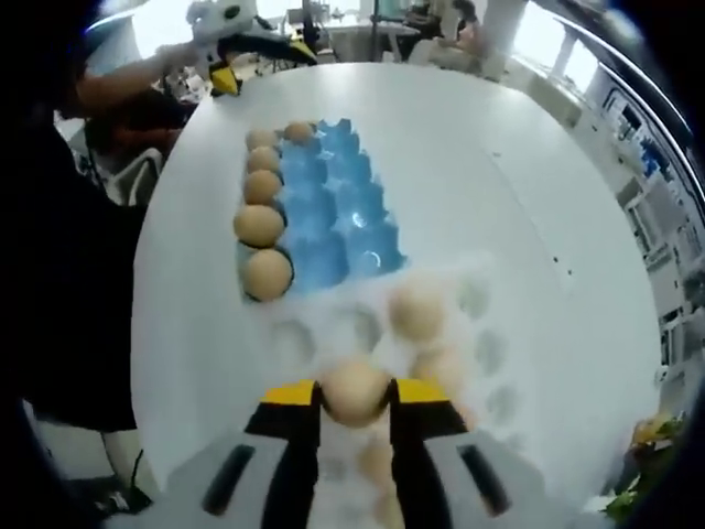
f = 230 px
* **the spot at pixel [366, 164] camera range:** 0.235 meters
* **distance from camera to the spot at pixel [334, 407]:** 0.097 meters
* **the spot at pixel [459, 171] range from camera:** 0.278 meters
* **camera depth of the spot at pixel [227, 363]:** 0.175 meters
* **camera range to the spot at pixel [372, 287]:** 0.180 meters
